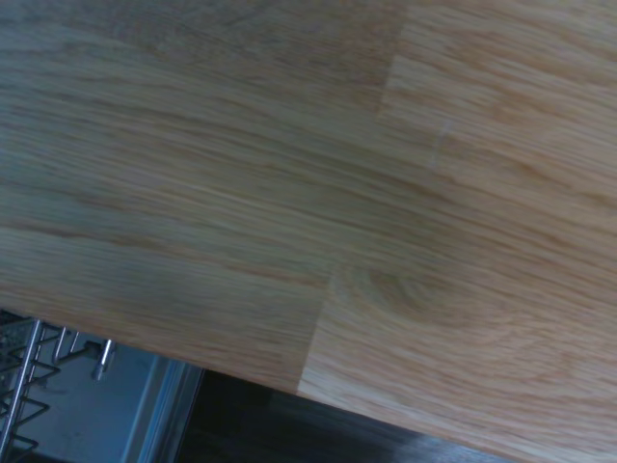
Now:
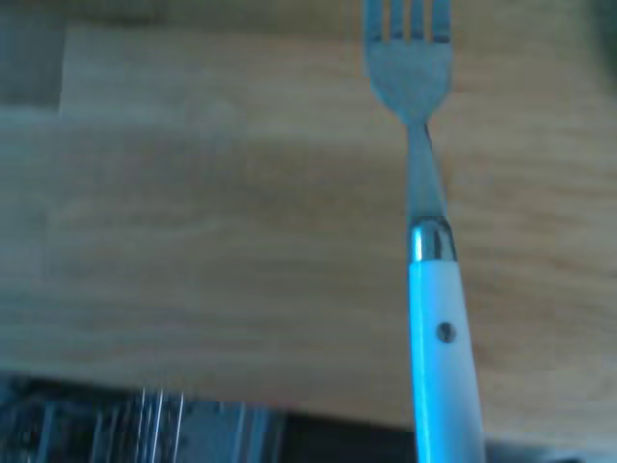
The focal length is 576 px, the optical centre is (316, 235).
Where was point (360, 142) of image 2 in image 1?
out of view
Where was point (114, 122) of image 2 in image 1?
out of view
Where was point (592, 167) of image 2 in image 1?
[602, 36]
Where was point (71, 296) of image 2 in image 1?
out of view
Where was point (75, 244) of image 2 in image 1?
out of view
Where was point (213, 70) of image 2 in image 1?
out of view
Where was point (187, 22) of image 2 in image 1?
out of view
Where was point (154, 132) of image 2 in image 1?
out of view
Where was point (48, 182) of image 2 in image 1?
out of view
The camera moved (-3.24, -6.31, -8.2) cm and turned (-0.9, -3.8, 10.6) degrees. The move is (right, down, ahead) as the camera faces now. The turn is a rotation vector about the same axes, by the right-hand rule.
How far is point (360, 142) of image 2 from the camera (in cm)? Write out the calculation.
Same point in image 1: out of view, so can't triangulate
Estimated depth ≈ 29.0 cm
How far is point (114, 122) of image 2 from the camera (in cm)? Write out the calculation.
Same point in image 1: out of view, so can't triangulate
Estimated depth ≈ 29.7 cm
